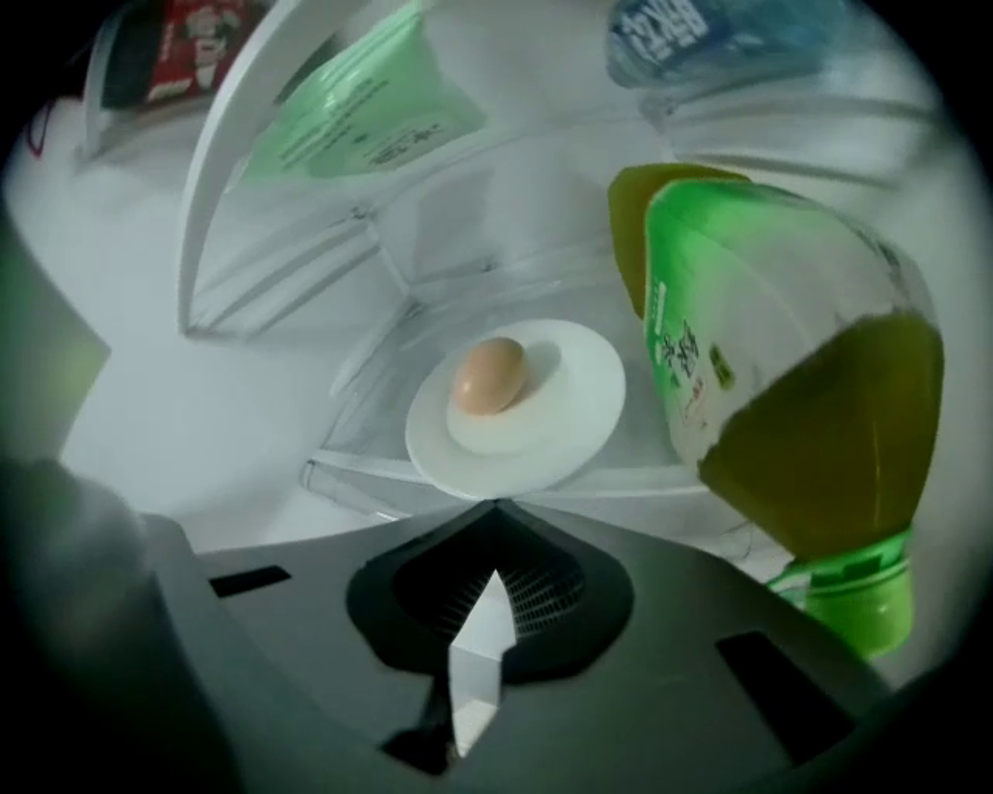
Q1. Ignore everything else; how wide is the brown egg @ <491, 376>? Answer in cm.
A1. about 4 centimetres

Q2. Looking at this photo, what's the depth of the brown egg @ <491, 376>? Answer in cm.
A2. about 14 centimetres

